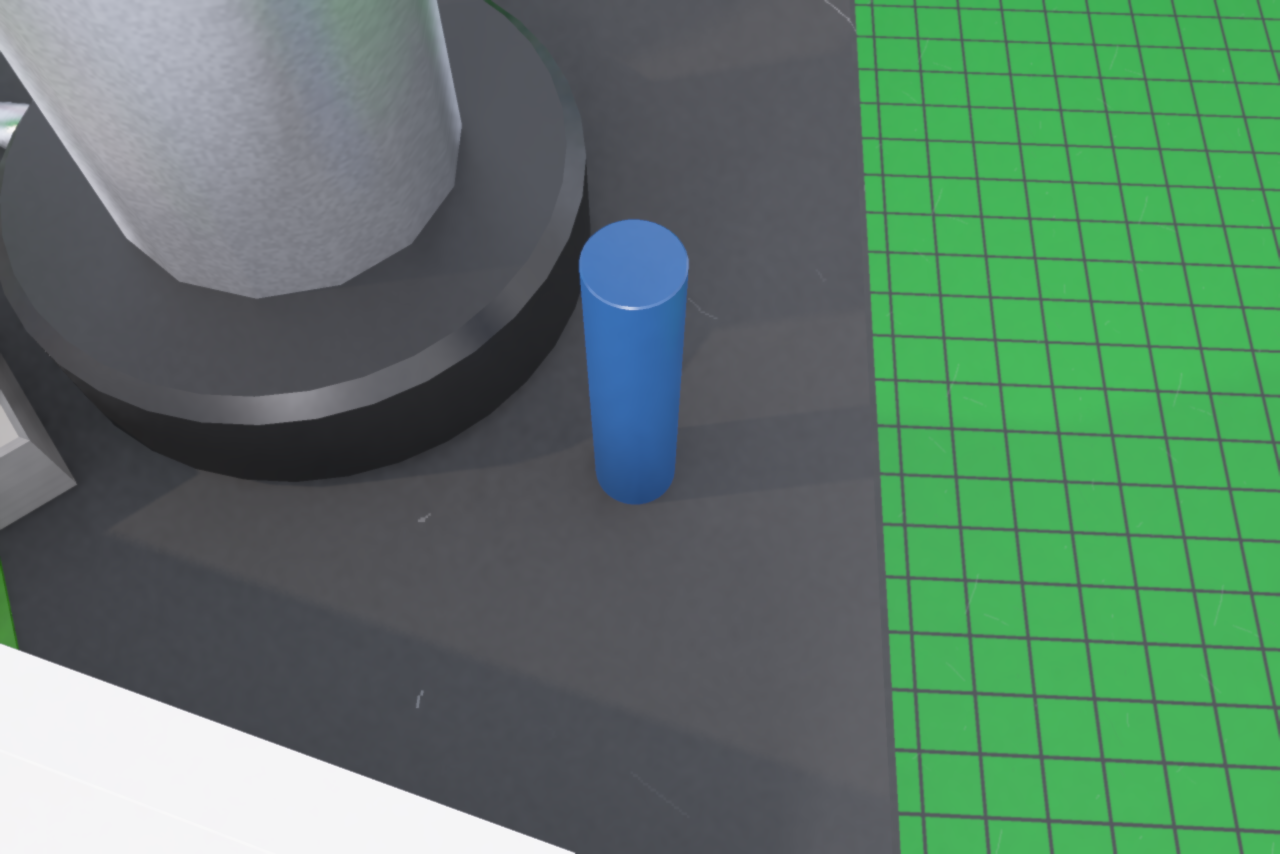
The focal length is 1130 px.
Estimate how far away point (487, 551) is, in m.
0.24
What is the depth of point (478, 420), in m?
0.25
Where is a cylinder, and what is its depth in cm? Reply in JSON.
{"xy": [634, 354], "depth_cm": 18.7}
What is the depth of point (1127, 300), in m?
1.03
